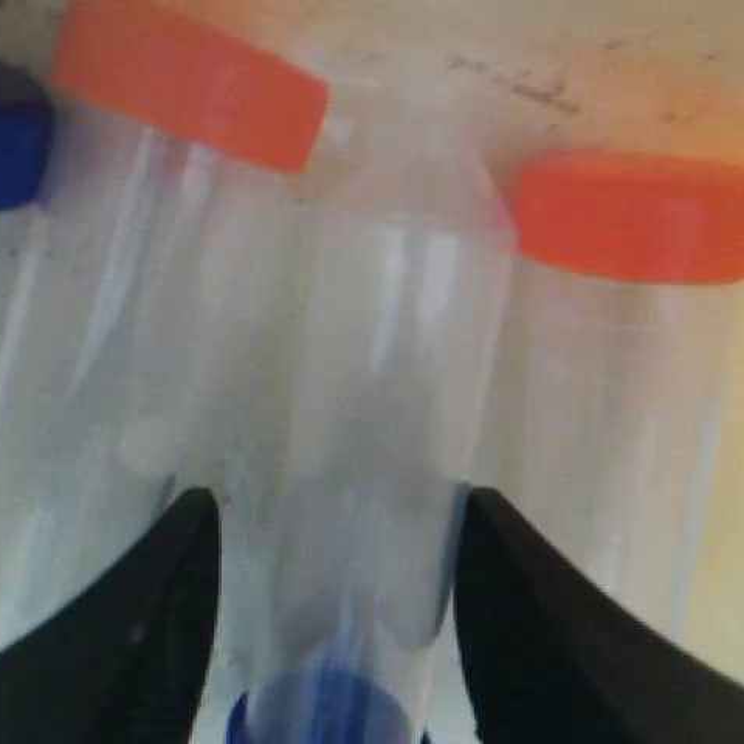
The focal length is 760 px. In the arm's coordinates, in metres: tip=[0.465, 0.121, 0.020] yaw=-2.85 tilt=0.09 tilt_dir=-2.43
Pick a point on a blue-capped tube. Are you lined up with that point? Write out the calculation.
Blue-capped tube: at (372, 467)
Where the gripper would land: (342, 544)
Gap right in the picture ≈ 0.003 m
Gap up in the picture ≈ 0.015 m
Picture right, in the arm's axes = (cos(yaw), sin(yaw)) = (cos(-2.85), sin(-2.85)) = (-0.958, -0.287)
Picture up, in the arm's axes = (-sin(yaw), cos(yaw)) = (0.287, -0.958)
Move = gap right × picture right + gap up × picture up = 0.003 × (-0.958, -0.287) + 0.015 × (0.287, -0.958) = (0.001, -0.015) m
Target = tip + move = (0.465, 0.121) + (0.001, -0.015) = (0.466, 0.106) m
Length of the move = √(0.001² + (-0.015)²) = 0.015 m
Lined up (within 0.02 m)? 0.015 < 0.02, so yes
